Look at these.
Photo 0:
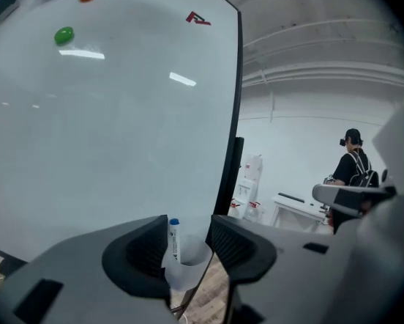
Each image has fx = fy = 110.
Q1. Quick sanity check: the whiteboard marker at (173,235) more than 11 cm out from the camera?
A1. Yep.

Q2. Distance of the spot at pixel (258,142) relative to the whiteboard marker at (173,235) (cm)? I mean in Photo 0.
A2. 243.8 cm.

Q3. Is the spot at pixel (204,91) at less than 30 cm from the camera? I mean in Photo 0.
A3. Yep.

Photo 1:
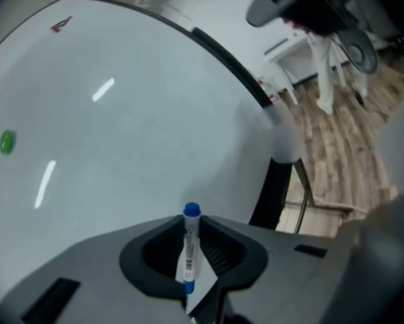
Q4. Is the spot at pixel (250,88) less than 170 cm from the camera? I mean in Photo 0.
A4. Nope.

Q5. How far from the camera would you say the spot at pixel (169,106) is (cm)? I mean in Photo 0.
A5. 15.0 cm.

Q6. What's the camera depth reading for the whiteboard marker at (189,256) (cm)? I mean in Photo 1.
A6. 9.6 cm.

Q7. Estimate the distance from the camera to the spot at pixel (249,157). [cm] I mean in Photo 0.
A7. 214.8 cm.

